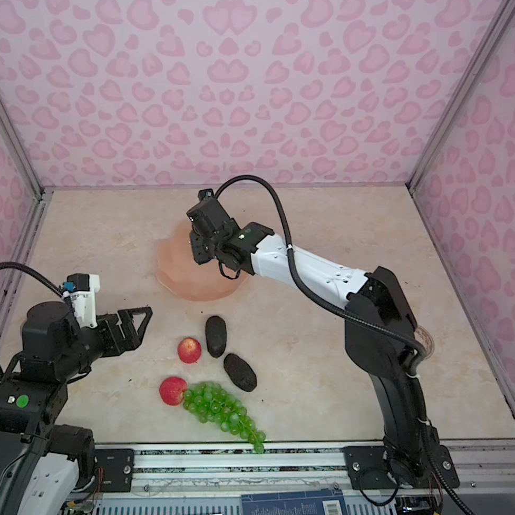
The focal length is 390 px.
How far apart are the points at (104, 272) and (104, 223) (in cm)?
17.2
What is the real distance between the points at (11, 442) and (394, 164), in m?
1.181
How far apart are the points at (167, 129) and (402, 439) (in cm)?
88.6
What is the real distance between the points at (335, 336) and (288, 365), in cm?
13.6
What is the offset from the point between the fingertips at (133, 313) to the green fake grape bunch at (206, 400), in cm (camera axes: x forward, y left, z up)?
5.2, -13.8, -18.7
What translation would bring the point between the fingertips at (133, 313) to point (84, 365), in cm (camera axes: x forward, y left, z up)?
-13.1, 5.1, -4.8
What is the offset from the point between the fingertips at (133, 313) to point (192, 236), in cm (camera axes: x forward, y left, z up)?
8.8, -10.9, 14.1
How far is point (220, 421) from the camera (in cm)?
77.0
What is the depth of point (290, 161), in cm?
120.3
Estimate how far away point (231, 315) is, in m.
0.952
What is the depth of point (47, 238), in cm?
112.8
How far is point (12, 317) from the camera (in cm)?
96.9
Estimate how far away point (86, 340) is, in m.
0.624
